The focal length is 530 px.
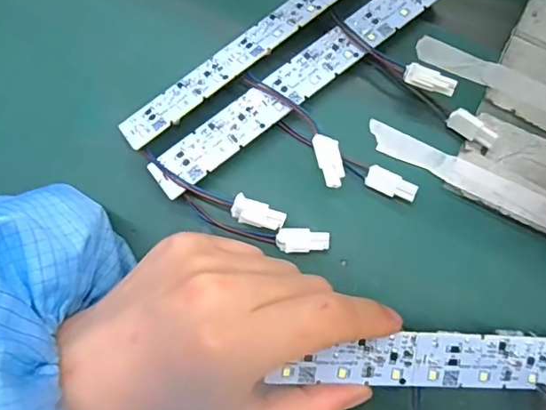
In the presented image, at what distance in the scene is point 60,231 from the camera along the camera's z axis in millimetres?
224

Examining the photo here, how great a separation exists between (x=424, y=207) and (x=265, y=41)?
0.402ft

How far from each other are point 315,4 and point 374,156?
0.09 m

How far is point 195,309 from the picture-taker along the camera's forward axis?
19.4 cm

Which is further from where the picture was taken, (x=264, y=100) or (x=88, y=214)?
(x=264, y=100)

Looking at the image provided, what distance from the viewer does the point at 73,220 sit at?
233 millimetres

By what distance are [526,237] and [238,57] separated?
0.18 metres

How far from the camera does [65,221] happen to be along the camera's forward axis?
231 millimetres

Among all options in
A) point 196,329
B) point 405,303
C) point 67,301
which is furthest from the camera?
point 405,303

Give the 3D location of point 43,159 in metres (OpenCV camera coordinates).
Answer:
(-0.342, -0.070, 0.807)

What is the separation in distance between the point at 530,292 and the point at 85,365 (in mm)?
211

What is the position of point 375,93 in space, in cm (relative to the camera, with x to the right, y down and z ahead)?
(5.7, -6.2, 28.7)

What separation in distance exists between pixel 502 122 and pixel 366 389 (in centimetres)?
15.6

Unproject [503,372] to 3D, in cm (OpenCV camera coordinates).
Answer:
(10.3, 7.3, 23.8)

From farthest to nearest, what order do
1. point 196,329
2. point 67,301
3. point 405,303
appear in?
point 405,303 → point 67,301 → point 196,329

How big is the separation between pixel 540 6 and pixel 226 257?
0.762 feet

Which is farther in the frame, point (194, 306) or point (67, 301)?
point (67, 301)

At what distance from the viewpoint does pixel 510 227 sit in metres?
0.27

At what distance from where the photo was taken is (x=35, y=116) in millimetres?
776

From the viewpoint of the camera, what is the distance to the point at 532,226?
10.54 inches

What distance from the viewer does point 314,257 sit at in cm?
27.5

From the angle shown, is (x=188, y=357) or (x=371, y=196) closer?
(x=188, y=357)

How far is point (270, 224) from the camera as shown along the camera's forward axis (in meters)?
0.26
